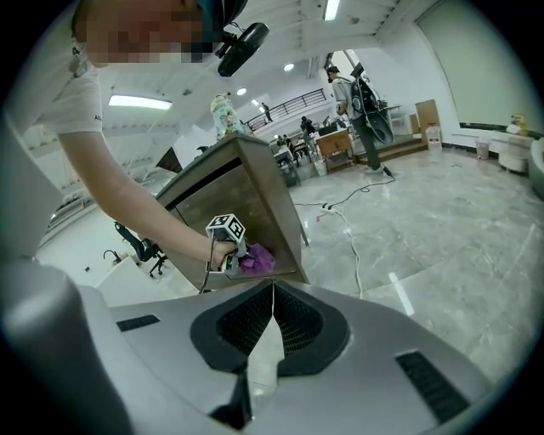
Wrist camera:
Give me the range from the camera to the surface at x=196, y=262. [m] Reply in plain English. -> From the look of it, the surface at x=196, y=262 is 0.62 m from the camera.
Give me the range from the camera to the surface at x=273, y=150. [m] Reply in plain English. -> From the look of it, the surface at x=273, y=150 is 2.77 m from the camera.
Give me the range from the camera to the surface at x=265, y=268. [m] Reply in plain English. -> From the look of it, the surface at x=265, y=268 is 0.45 m from the camera.
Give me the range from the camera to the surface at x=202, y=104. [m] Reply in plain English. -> From the look of it, the surface at x=202, y=104 is 2.33 m from the camera.
